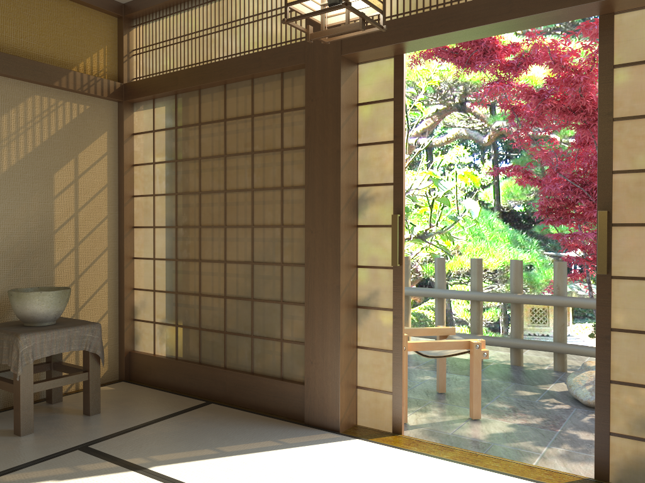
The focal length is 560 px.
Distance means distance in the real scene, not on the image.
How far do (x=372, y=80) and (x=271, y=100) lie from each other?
2.33 feet

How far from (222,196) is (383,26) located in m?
2.43

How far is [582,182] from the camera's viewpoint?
5505 mm

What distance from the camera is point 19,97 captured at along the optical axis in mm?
3826

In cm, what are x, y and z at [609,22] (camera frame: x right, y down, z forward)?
(136, -104, 264)

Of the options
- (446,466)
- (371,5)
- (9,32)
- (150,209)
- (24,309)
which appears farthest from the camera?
(150,209)

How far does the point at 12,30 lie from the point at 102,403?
8.58 ft

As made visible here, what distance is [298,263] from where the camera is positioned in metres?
3.58

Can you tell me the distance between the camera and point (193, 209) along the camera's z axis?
4119mm

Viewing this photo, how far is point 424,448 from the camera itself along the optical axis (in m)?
3.08

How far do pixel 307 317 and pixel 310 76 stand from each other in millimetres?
1475

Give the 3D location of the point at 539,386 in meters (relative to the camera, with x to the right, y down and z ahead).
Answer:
(1.82, 1.22, 4.70)

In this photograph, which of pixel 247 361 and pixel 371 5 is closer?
pixel 371 5

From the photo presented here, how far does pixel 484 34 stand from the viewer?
9.61 feet

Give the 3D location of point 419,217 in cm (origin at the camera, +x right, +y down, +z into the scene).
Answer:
(158, -40, 915)

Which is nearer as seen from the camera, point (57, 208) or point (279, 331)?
point (279, 331)

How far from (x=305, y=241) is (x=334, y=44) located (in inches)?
46.6

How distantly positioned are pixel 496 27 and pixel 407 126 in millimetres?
6416

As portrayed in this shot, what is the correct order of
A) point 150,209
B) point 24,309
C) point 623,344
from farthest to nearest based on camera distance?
point 150,209 > point 24,309 > point 623,344

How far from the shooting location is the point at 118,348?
4494mm

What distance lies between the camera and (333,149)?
331cm

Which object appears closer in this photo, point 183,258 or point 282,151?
point 282,151

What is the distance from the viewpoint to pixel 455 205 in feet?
29.6
